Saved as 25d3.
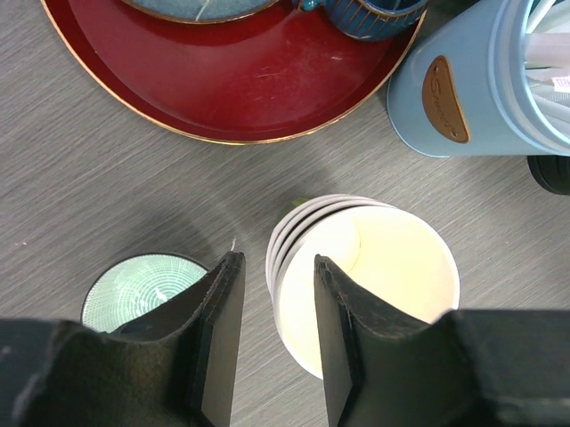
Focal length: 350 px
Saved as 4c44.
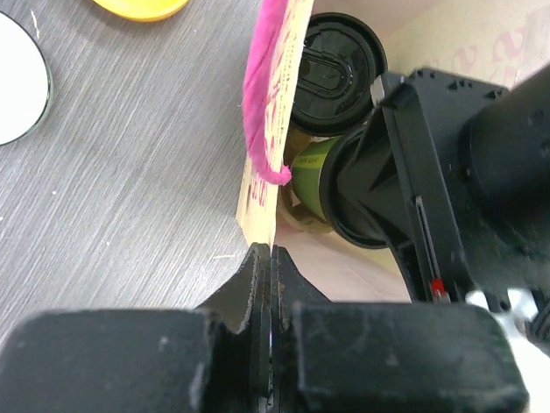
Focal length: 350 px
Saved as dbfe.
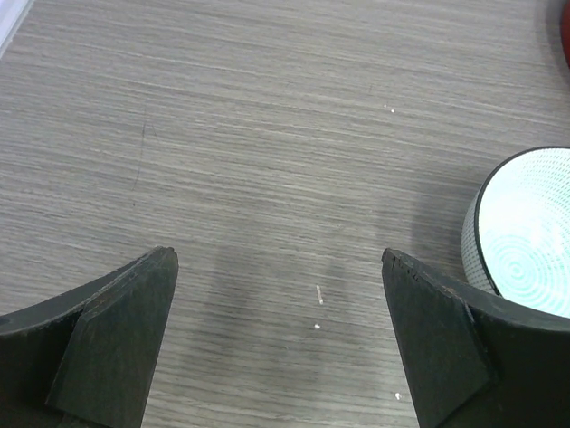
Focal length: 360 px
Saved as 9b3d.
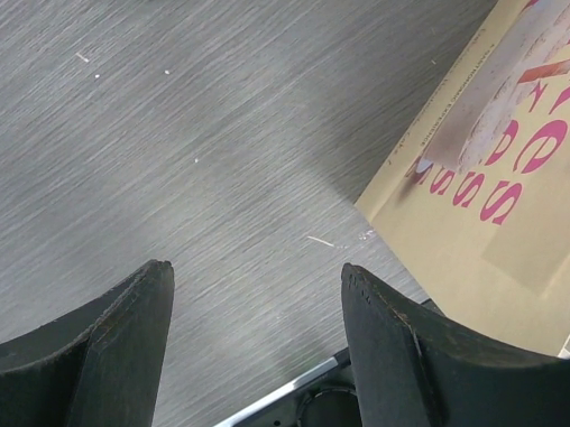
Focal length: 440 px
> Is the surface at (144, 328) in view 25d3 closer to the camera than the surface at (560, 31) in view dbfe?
yep
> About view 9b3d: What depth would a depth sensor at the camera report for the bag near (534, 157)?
~16.0 centimetres
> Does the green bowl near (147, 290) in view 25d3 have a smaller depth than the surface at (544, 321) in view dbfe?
nope
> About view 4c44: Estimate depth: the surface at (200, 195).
~37.9 centimetres
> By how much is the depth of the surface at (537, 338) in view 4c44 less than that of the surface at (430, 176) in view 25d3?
22.0 centimetres
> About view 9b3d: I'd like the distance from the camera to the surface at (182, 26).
~33.5 centimetres
